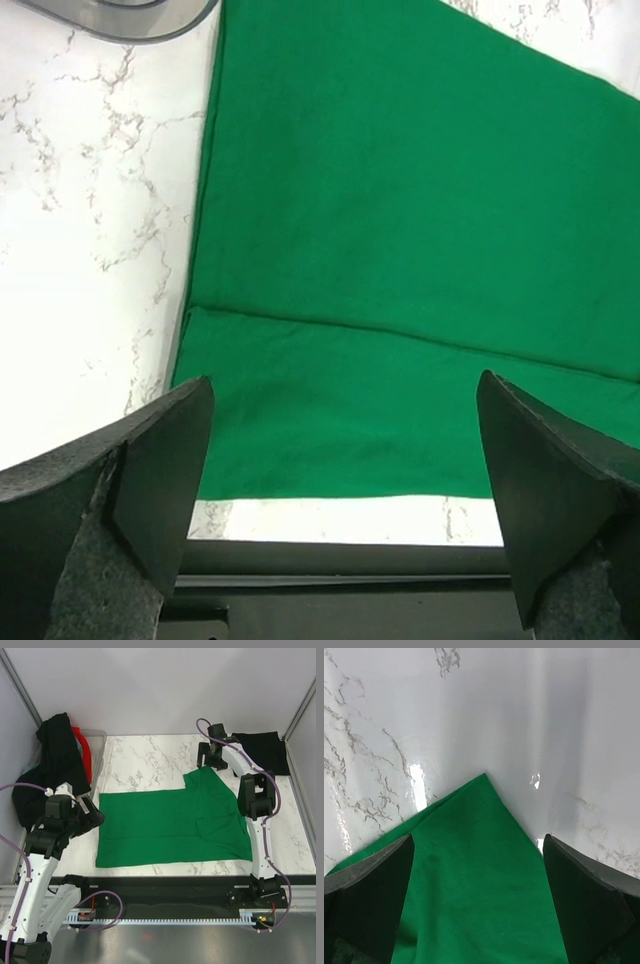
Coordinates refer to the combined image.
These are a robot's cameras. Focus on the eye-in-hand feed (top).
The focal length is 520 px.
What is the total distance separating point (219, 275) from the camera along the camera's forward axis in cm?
30.3

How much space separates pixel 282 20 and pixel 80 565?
0.988 ft

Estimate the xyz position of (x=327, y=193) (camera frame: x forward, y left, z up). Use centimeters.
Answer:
(31.9, -0.5, 7.7)

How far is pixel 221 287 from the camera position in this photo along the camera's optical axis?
0.998 feet

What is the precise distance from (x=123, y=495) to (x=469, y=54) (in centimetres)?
35.0

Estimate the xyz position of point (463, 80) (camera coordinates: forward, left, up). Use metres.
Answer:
(0.342, -0.096, 0.159)

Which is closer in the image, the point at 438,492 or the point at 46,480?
the point at 46,480

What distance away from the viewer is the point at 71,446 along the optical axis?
97mm

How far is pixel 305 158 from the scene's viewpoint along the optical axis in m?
0.312

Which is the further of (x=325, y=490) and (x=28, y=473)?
(x=325, y=490)

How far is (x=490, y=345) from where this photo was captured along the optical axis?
37.7 centimetres

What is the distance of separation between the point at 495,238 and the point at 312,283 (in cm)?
14.1

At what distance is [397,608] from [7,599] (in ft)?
1.226

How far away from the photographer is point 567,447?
0.290 ft

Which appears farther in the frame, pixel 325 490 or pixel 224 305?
pixel 325 490

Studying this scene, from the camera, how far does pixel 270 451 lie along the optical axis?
0.326 m

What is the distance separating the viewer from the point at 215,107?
0.291 meters

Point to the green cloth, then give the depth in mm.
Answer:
(449,240), 353 mm
